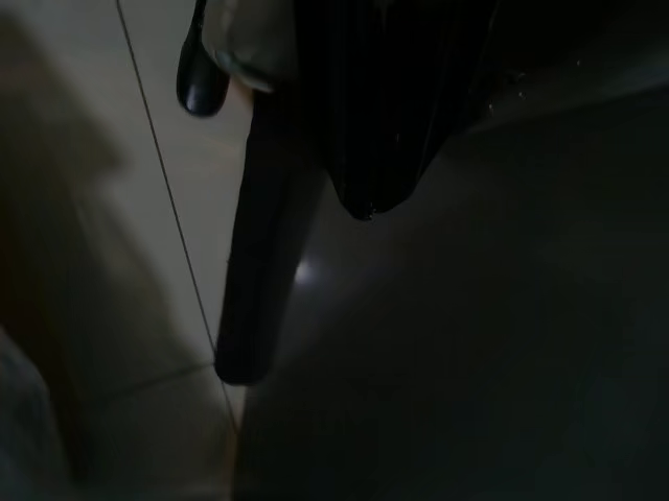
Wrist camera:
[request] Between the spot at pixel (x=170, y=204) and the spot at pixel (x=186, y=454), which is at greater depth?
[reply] spot at pixel (x=186, y=454)
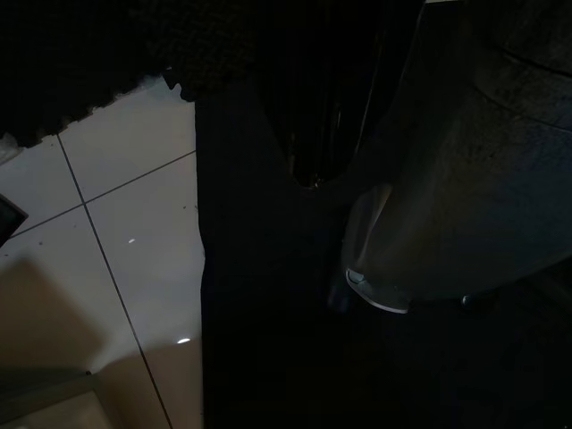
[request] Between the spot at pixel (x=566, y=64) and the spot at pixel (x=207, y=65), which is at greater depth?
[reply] spot at pixel (x=207, y=65)
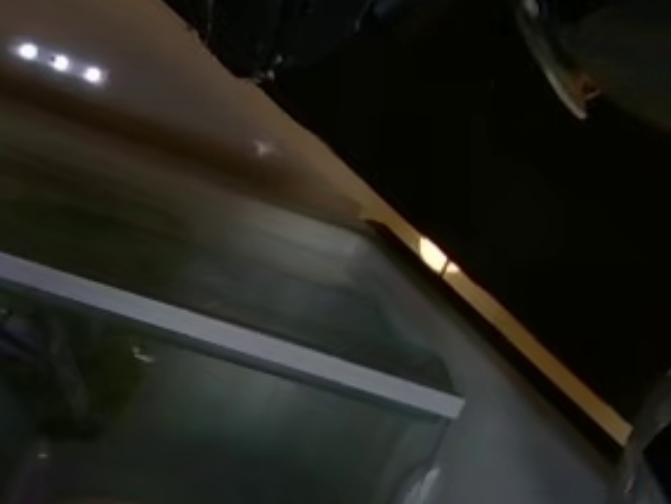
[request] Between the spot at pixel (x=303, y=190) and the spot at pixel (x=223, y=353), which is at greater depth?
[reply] spot at pixel (x=303, y=190)
